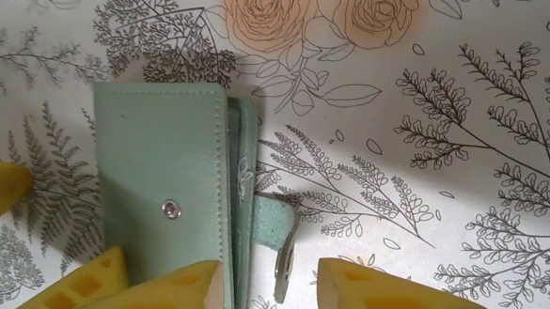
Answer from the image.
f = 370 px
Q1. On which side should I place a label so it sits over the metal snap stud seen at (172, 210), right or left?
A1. left

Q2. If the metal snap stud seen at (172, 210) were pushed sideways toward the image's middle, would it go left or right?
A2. right

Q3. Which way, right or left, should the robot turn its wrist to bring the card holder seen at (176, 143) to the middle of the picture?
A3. left

